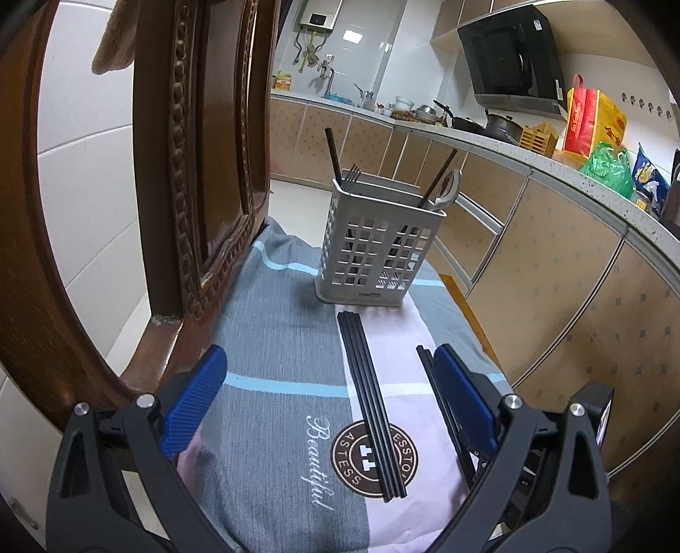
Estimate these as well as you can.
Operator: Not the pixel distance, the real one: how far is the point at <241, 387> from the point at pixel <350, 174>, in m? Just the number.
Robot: 0.288
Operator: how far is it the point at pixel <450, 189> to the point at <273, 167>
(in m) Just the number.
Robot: 2.092
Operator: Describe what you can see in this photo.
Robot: A kitchen is seen from behind a gripper with blue finger pads. In front is a surface covered with a grey, white and blue cloth, with black chopsticks lying on it and a grey plastic utensil holder standing behind them. A curved counter with cookware and bags runs along the right and back, and a carved dark wooden chair back is on the left.
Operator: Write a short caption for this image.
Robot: An open gripper reaches over a cloth-covered table with black chopsticks and a grey utensil holder in a kitchen.
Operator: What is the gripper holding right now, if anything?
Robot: Nothing; it's open and empty.
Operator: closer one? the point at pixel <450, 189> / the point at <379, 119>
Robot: point at pixel <450, 189>
